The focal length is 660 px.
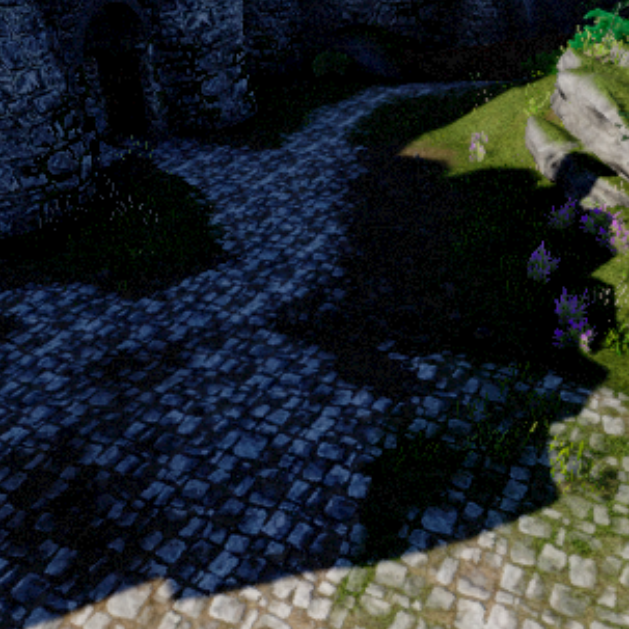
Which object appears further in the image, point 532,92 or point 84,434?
point 532,92

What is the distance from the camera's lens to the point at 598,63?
59.1ft

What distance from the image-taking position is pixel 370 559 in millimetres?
7898

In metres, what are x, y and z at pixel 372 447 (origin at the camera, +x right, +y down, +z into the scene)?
(0.78, 1.91, 9.45)

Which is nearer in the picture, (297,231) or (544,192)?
(297,231)

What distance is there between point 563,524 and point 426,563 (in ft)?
6.14

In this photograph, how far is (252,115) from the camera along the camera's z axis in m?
23.2

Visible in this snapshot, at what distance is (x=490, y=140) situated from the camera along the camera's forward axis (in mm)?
19968

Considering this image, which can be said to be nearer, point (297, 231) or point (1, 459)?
point (1, 459)

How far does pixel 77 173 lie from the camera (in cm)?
1672

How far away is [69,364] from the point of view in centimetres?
1150

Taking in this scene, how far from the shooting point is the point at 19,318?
12.7m

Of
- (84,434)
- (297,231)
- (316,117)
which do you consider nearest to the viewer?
(84,434)

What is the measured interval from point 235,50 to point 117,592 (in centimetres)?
1884

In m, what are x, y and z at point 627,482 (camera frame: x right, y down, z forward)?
(4.07, 2.25, 9.04)

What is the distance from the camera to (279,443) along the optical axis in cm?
950

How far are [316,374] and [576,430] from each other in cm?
395

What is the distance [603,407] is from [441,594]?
4.35 meters

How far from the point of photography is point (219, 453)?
9.33 m

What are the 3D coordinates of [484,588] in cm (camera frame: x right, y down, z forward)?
(191, 316, 764)

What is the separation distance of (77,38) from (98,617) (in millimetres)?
14859

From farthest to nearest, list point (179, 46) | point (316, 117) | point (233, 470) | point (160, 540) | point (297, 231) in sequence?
point (316, 117), point (179, 46), point (297, 231), point (233, 470), point (160, 540)

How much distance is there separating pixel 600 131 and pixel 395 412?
31.6ft
